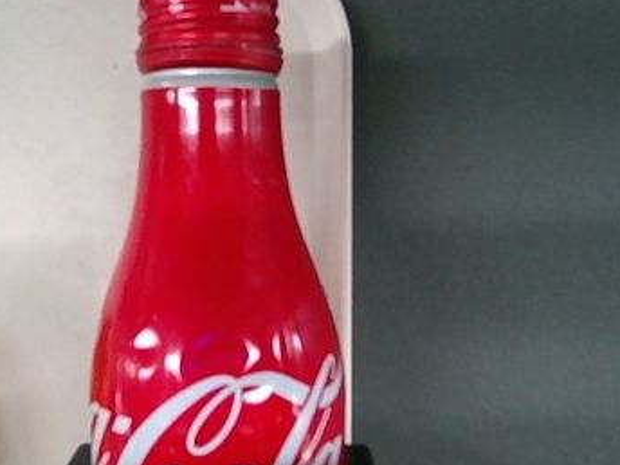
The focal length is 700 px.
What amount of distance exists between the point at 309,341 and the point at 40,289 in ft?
0.342

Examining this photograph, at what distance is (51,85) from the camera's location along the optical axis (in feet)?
0.624

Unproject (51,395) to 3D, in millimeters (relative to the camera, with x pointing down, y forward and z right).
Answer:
(47, 196, -75)

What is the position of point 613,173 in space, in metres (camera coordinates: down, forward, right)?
(-0.017, 0.203, 0.086)

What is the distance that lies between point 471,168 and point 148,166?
10.5cm

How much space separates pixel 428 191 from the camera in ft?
0.657

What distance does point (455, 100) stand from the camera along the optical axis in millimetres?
199

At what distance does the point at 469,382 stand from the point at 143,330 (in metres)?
0.116

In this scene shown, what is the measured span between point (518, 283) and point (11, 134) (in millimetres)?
150

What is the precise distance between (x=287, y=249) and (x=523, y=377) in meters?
0.110

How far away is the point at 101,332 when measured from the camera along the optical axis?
12.8cm

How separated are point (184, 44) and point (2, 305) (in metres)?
0.112

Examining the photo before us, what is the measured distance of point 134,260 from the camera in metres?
0.126

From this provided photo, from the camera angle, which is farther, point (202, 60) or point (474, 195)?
point (474, 195)

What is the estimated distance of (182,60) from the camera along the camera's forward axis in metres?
0.122

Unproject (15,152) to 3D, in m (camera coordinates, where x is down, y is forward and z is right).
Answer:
(-0.023, 0.191, -0.083)

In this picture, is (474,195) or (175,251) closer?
(175,251)

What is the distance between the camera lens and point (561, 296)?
205mm

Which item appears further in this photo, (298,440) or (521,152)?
(521,152)

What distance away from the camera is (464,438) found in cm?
20.6

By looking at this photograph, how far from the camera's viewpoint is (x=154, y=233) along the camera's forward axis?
123 millimetres
